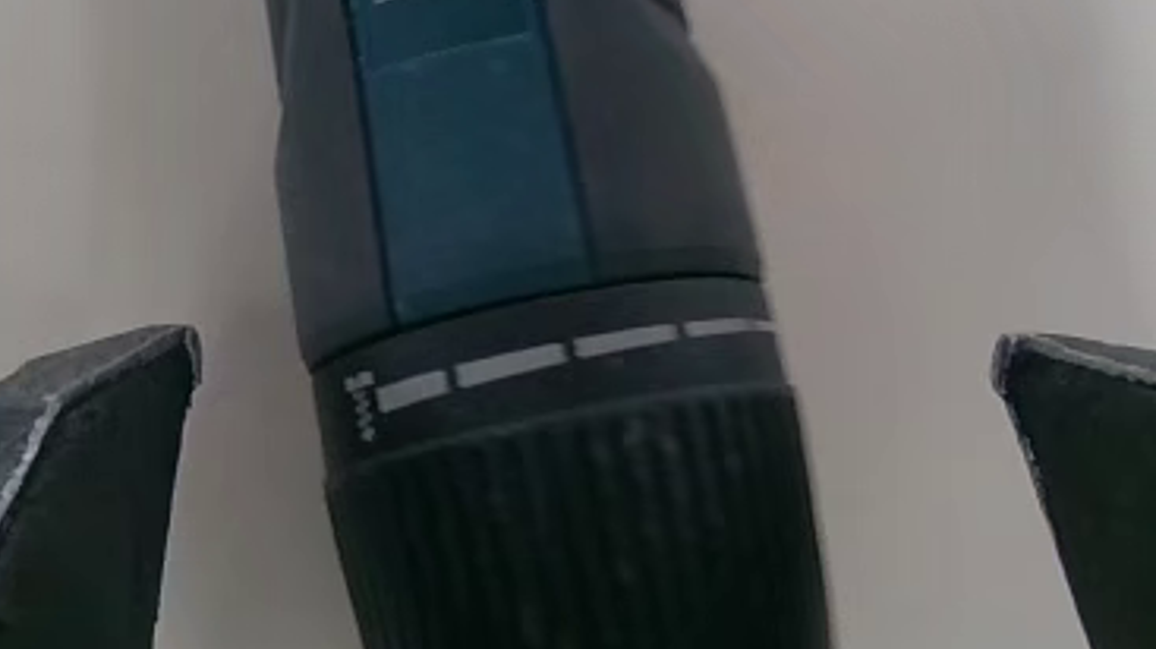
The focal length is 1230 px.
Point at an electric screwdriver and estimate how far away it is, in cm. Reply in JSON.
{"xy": [574, 524], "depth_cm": 8.6}
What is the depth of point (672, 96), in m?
0.095
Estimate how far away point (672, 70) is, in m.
0.095
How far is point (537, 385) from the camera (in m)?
0.087
